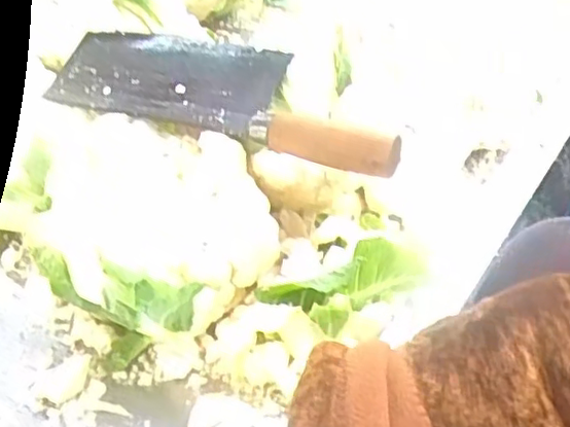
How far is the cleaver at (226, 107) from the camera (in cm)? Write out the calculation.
Opposite edges: (67, 60), (400, 138)
Actual size: about 24.2 cm
Apparent size = sqrt((400 - 67)^2 + (138 - 60)^2) = 342 px
Focal length: about 680 px
Depth = focal length * actual size / apparent size = 680 * 24.2 / 342 = 48.1 cm
